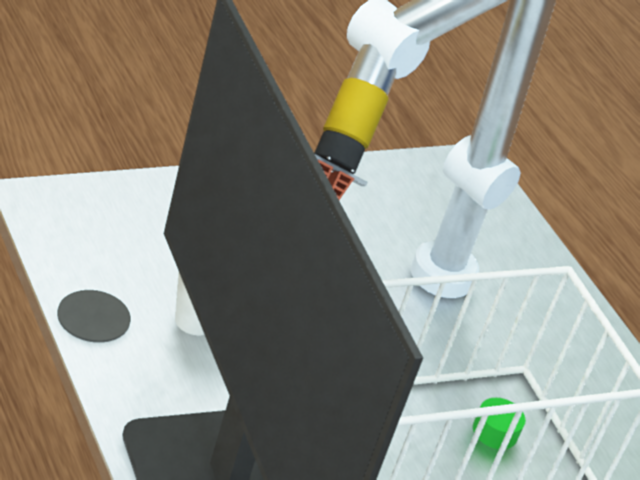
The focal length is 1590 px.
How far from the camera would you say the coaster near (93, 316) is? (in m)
2.02 m

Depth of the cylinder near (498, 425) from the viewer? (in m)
2.01 m

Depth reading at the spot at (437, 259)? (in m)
2.22 m

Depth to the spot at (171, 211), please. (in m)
1.93 m

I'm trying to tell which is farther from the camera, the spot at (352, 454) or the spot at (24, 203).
The spot at (24, 203)

